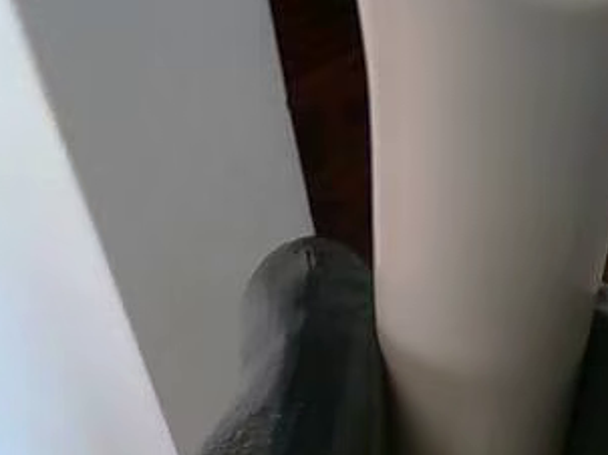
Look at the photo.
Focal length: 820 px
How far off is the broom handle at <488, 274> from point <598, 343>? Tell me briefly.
The distance is about 16 millimeters.

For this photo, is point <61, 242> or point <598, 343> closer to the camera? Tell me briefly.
Point <598, 343> is nearer.

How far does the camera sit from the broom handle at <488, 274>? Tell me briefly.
I'd estimate 65 millimeters.

